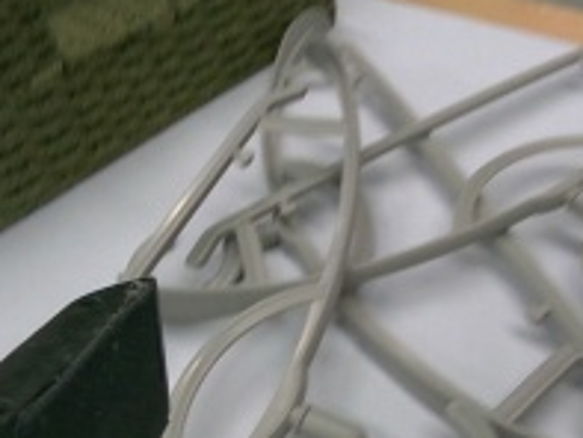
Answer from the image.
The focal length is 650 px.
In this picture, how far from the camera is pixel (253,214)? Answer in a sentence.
Judging by eye, pixel (253,214) is 13 in from the camera.
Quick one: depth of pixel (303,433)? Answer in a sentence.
From the lens, pixel (303,433) is about 10 in away.
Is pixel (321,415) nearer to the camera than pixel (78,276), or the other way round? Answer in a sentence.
Measured from the camera, the closer of pixel (78,276) and pixel (321,415) is pixel (321,415).
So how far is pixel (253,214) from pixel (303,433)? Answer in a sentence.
Taking depth into account, pixel (253,214) and pixel (303,433) are 5 in apart.
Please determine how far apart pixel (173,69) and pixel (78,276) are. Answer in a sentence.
From pixel (173,69) to pixel (78,276) it is 6 in.
